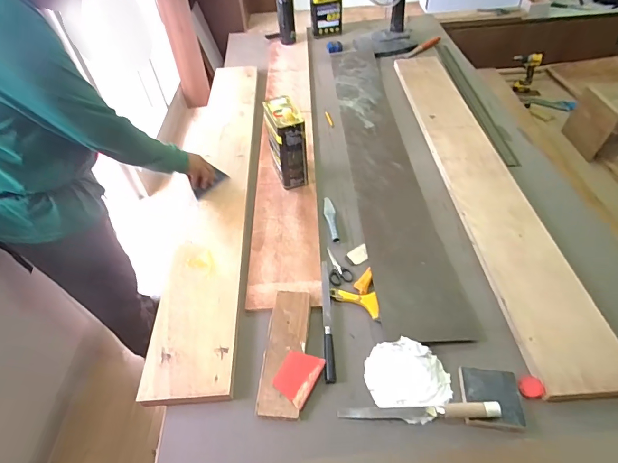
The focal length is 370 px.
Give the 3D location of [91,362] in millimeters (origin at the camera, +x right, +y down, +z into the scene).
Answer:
(-843, 510, 1451)

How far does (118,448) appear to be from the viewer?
1.333 meters

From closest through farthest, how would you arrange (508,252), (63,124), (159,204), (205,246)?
(63,124), (508,252), (205,246), (159,204)

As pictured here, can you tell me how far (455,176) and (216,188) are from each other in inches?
31.12

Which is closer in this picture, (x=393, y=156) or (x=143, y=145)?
(x=143, y=145)

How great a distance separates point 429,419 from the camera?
0.760 meters

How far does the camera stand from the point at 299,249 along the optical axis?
107.1 centimetres

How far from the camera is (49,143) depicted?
897mm

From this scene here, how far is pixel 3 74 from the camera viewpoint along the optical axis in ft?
2.512

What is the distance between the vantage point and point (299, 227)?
113.3cm

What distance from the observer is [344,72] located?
5.845ft

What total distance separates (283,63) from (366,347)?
5.020 ft

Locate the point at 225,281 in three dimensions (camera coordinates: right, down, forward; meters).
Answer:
(-0.220, 0.132, 0.985)

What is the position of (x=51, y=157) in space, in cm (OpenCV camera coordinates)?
(-63.3, -18.2, 91.7)

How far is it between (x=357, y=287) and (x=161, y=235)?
174.5cm

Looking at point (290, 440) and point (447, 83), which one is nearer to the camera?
point (290, 440)

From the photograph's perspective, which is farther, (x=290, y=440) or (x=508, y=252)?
(x=508, y=252)

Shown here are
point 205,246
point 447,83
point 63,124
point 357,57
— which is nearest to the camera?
point 63,124

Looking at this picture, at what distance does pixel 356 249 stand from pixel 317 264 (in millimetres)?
131

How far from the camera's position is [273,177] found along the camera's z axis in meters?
1.312

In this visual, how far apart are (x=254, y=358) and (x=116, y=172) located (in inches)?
65.56

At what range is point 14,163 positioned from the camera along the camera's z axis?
0.851 meters

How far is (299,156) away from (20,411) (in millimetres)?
1264
